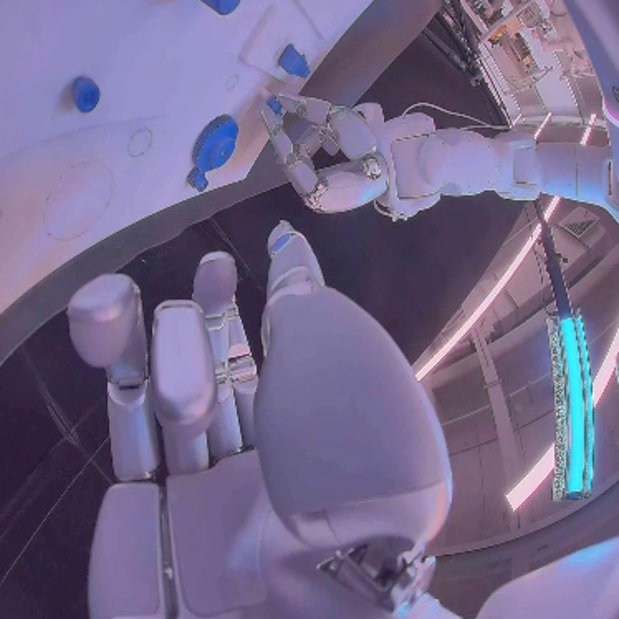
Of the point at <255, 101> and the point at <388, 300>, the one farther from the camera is the point at <388, 300>.
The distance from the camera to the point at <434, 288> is 1003 mm.
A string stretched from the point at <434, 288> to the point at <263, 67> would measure 1058 mm.
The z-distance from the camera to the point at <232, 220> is 877 mm.
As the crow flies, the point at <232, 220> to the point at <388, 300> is 769 mm.
